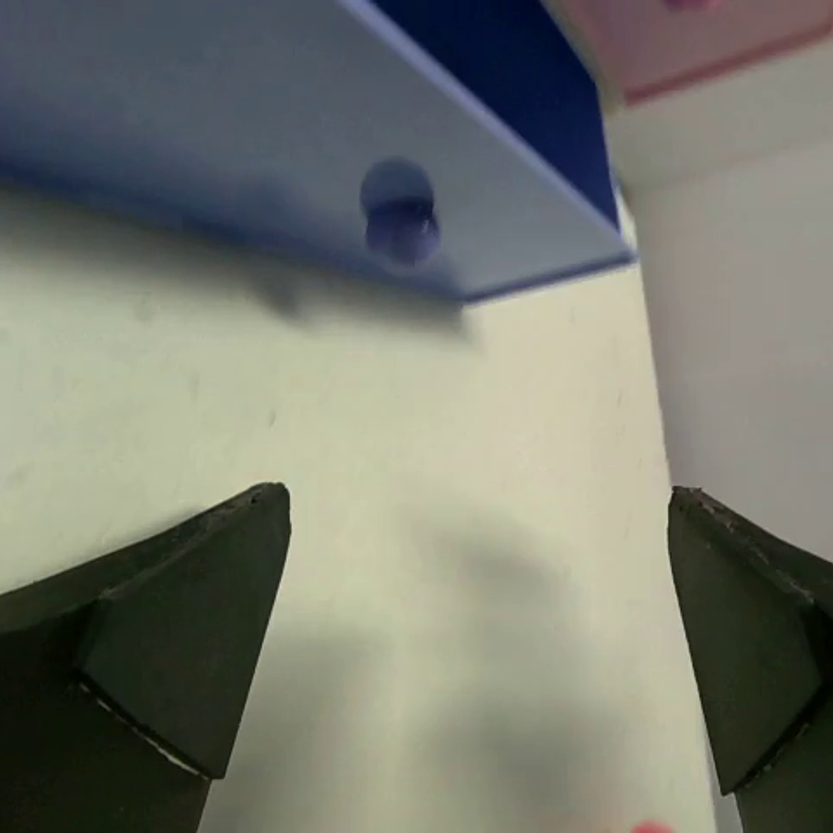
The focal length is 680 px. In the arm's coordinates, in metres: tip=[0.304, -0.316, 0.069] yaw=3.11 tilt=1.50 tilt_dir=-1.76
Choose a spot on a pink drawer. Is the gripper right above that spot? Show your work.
Pink drawer: pixel (653, 47)
Spot straight below the gripper: (272, 534)
Gap right in the image ≈ 0.017 m
Gap up in the image ≈ 0.158 m
Image right, in the arm's axes = (cos(yaw), sin(yaw)) = (cos(3.11), sin(3.11)) = (-1.000, 0.032)
Image up, in the arm's axes = (-sin(yaw), cos(yaw)) = (-0.032, -1.000)
Move = gap right × image right + gap up × image up = 0.017 × (-1.000, 0.032) + 0.158 × (-0.032, -1.000) = (-0.022, -0.157) m
Target = tip + move = (0.304, -0.316) + (-0.022, -0.157) = (0.282, -0.473) m
Length of the move = √((-0.022)² + (-0.157)²) = 0.159 m
Lined up (within 0.02 m)? 0.159 ≥ 0.02, so no
